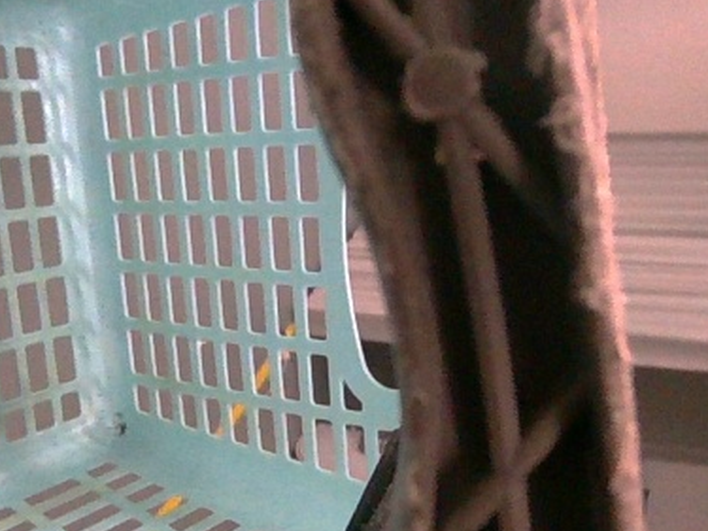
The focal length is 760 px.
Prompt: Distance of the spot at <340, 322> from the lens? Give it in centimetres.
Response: Approximately 27.5 cm

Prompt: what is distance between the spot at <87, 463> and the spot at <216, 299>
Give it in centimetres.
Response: Approximately 9.9 cm

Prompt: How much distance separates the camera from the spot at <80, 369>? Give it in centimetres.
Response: Approximately 34.1 cm

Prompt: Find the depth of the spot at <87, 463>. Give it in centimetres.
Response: Approximately 33.6 cm

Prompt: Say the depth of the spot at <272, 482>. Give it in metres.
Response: Approximately 0.308 m

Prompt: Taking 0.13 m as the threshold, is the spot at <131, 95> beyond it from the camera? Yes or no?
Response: Yes

